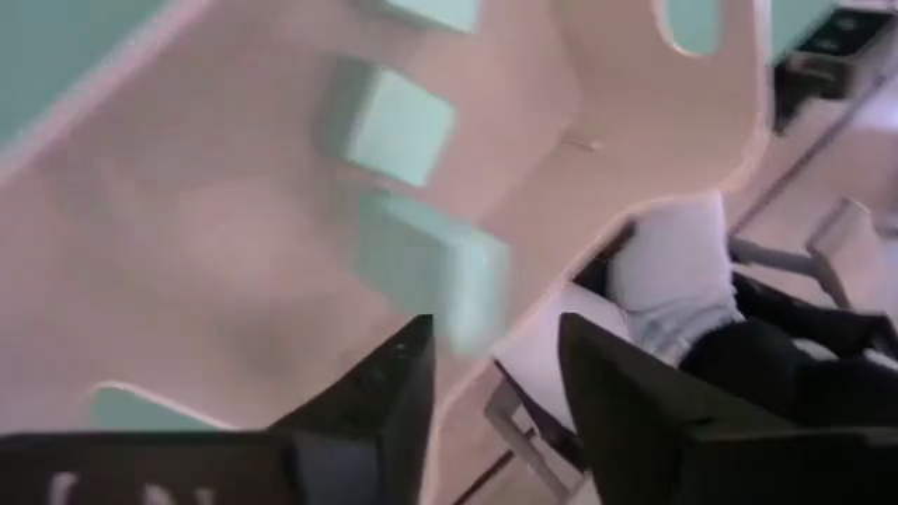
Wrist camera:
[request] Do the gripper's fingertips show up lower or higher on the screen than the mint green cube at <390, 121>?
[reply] lower
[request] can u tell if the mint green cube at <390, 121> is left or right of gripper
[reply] left
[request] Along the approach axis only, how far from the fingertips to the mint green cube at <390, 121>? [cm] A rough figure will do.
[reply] 6 centimeters
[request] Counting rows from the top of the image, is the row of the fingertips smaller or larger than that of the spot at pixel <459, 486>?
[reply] smaller
